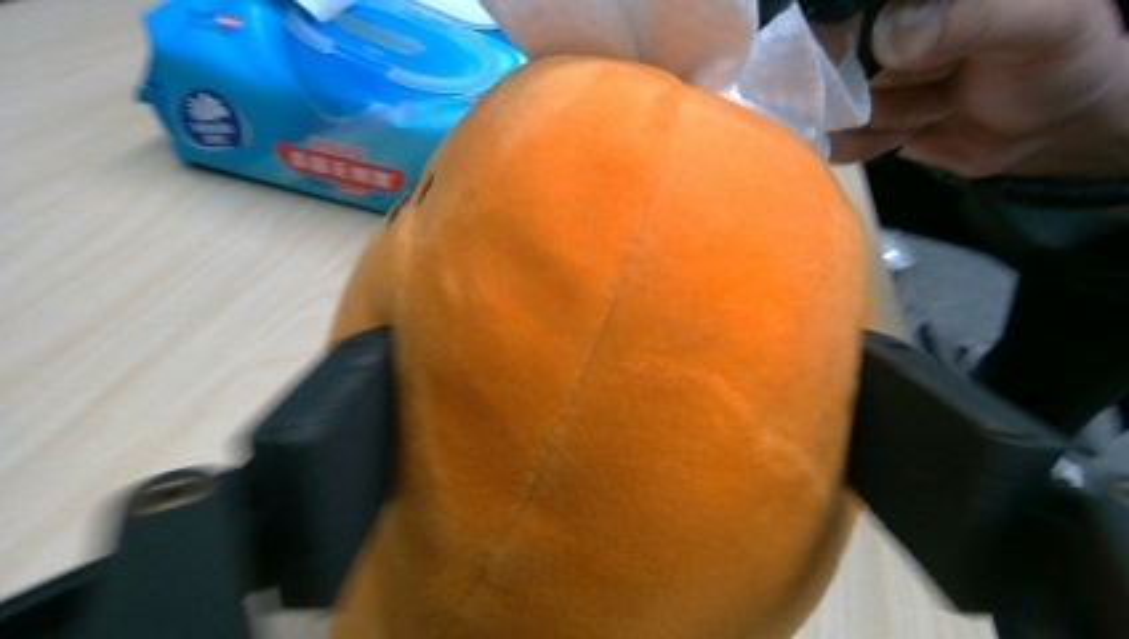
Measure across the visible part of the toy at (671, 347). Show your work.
Physical size ≈ 6.6 cm
Opposite edges: (398, 347), (858, 347)
Size in the image = 858 − 398 = 460 px
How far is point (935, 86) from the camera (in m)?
0.178
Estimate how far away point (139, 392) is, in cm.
18.6
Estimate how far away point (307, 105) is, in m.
0.241
